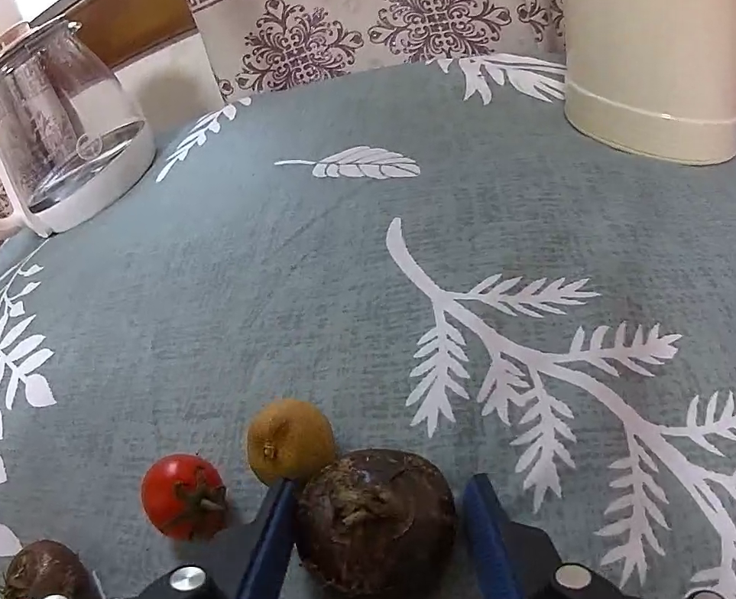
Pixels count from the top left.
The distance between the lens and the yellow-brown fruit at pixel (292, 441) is 122 millimeters.
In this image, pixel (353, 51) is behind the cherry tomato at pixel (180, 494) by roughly 347 millimeters.
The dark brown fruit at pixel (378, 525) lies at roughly 96 millimeters from the camera.
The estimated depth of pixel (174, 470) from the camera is 122 millimeters.
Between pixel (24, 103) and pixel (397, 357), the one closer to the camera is pixel (397, 357).
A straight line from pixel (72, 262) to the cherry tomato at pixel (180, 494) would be 258 millimeters long.
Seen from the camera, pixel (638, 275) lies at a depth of 160 millimeters.
